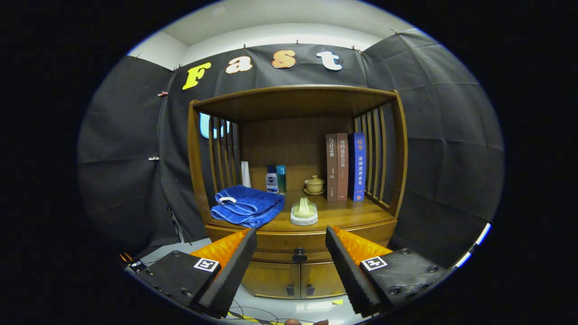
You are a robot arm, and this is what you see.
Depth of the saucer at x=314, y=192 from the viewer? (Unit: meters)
~0.572 m
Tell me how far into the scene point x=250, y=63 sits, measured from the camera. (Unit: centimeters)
~88.4 cm
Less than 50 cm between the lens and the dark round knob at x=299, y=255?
yes
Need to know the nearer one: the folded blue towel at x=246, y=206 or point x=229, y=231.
point x=229, y=231
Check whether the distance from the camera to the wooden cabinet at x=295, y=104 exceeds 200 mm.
yes
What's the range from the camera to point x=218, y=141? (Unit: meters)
~0.454 m
